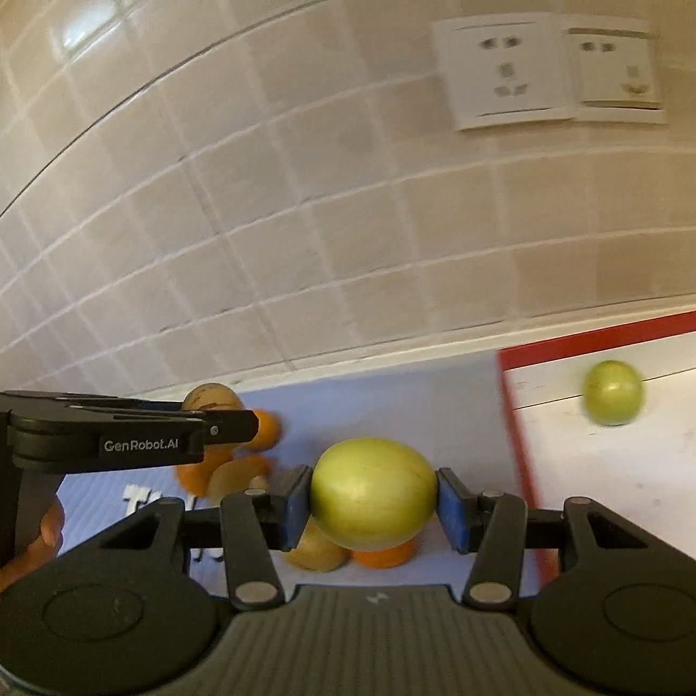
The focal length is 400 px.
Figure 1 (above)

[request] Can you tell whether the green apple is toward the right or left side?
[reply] right
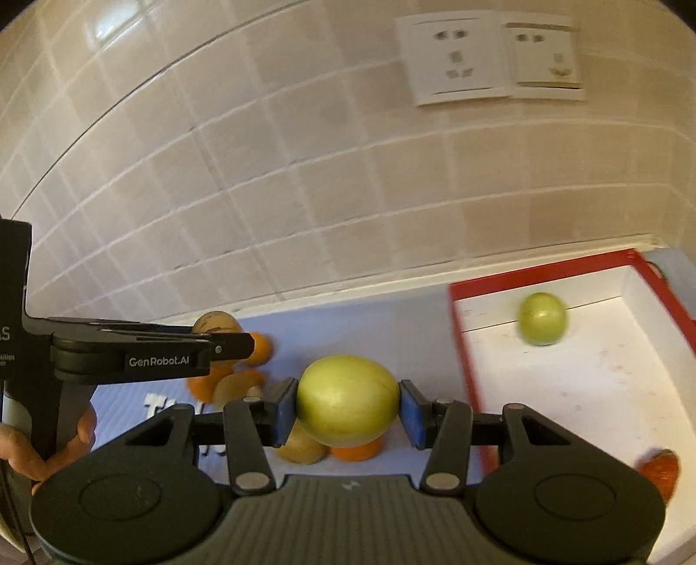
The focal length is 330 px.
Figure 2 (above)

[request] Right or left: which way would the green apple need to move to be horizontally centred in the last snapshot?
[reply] left
